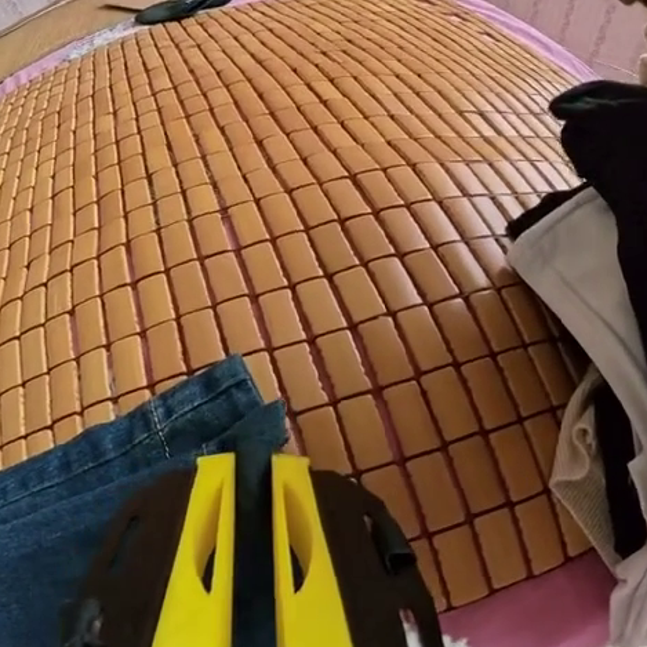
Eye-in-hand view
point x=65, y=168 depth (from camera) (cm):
32
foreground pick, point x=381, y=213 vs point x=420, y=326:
point x=420, y=326
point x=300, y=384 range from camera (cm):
20
